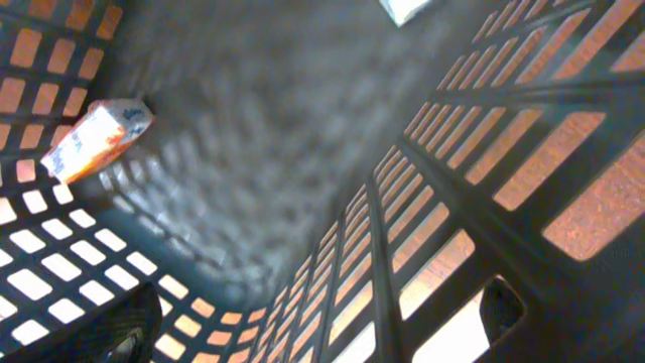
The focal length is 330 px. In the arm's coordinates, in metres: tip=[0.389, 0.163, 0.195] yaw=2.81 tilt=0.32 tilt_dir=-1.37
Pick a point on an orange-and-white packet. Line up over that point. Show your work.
Orange-and-white packet: pixel (96, 140)
Spot straight below the gripper: (359, 185)
Error right in the image ≈ -0.196 m
Error up in the image ≈ 0.036 m
Image right, in the arm's axes = (cos(yaw), sin(yaw)) = (cos(2.81), sin(2.81)) = (-0.946, 0.326)
Image up, in the arm's axes = (-sin(yaw), cos(yaw)) = (-0.326, -0.946)
Move = error right * image right + error up * image up = -0.196 * (-0.946, 0.326) + 0.036 * (-0.326, -0.946) = (0.174, -0.098) m
New position = tip + move = (0.389, 0.163) + (0.174, -0.098) = (0.563, 0.065) m
Distance to move = sqrt(0.174^2 + (-0.098)^2) = 0.200 m
Lined up already (within 0.02 m)? 0.200 >= 0.02, so no
